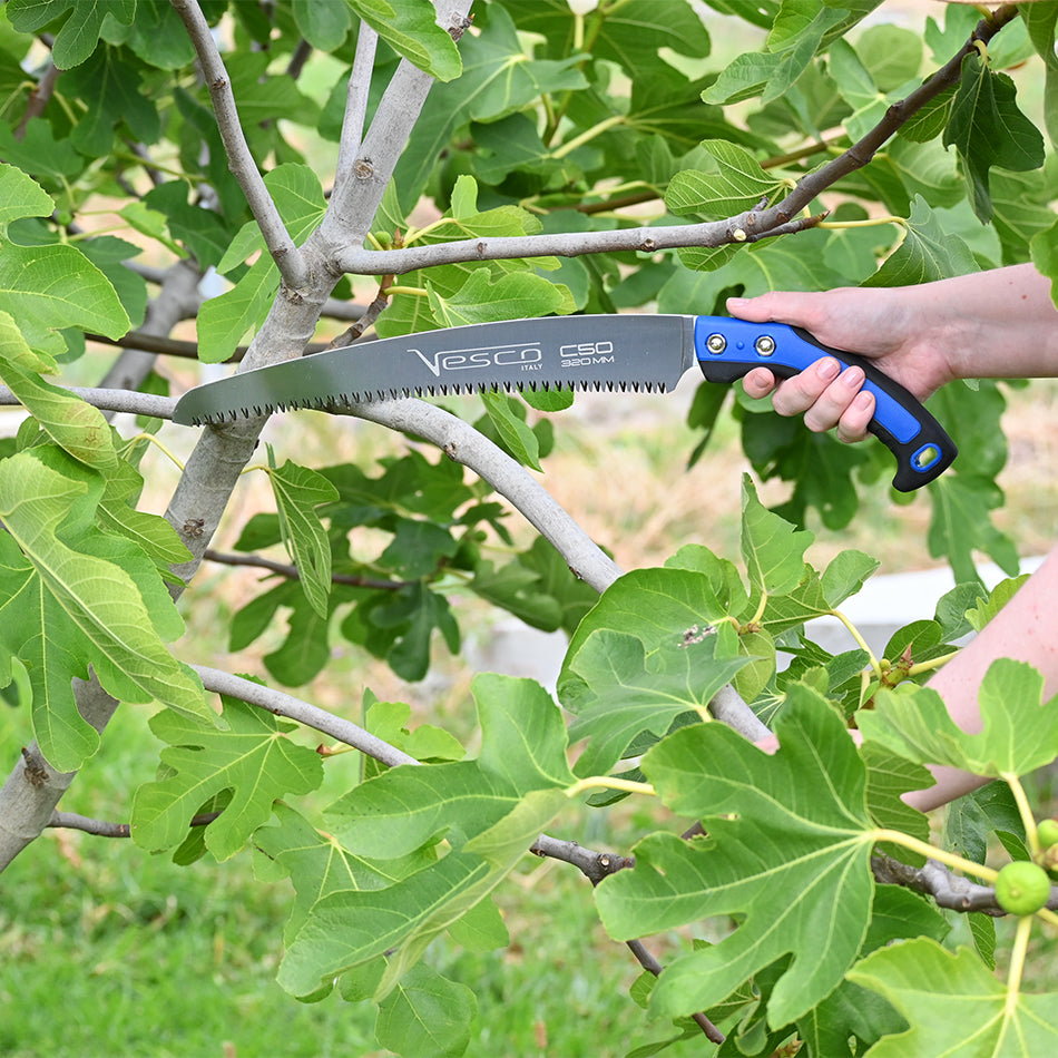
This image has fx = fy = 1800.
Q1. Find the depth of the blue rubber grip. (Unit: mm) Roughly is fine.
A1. 1167 millimeters

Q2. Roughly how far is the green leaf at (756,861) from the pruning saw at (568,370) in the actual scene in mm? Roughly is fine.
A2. 381 millimeters

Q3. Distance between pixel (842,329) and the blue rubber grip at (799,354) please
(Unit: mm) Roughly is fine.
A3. 32 millimeters

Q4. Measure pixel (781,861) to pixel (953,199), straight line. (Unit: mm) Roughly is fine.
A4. 782 millimeters

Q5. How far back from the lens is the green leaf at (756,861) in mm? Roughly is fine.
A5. 892 millimeters

